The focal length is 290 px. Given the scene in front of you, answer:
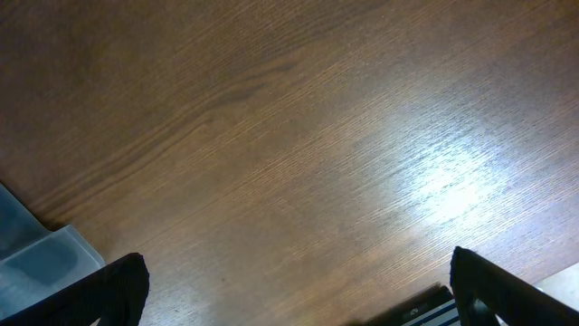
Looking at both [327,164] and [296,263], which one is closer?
[327,164]

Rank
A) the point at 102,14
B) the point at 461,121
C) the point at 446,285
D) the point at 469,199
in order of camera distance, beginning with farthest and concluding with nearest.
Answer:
1. the point at 446,285
2. the point at 469,199
3. the point at 461,121
4. the point at 102,14

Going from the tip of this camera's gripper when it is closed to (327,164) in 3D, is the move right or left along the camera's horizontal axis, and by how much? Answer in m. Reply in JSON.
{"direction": "right", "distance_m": 0.044}

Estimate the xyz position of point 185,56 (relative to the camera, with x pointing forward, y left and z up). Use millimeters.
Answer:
(279, 97, 100)

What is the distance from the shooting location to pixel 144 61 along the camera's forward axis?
0.279 metres

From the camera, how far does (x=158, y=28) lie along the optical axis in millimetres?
272

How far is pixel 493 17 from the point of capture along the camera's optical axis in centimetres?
27.7

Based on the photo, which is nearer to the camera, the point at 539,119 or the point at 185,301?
the point at 539,119

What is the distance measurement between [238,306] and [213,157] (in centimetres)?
19.0

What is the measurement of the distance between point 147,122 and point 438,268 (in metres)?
0.368

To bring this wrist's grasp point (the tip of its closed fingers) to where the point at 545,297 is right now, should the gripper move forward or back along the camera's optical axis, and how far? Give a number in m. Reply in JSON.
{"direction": "back", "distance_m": 0.031}

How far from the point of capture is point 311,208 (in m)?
0.325

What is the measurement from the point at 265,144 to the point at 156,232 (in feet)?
0.524

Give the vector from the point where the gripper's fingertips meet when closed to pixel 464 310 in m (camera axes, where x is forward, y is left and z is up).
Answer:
(-0.009, -0.053, -0.009)

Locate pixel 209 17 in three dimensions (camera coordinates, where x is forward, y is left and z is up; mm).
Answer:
(270, 72, 133)

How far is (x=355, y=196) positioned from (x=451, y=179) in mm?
108

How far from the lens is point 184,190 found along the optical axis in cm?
31.5

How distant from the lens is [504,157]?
1.036ft

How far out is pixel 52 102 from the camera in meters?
0.287

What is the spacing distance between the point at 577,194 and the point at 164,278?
485mm

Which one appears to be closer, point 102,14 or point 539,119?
point 102,14

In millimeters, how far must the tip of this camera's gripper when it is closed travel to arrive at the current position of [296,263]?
264

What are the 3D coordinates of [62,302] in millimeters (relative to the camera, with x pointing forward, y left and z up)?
(64, 49, -31)

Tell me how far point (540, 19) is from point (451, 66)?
0.090m

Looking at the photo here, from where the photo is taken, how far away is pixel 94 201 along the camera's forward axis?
0.316 m

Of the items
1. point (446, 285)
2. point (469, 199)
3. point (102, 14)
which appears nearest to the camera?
point (102, 14)

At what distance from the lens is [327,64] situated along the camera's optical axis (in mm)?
285
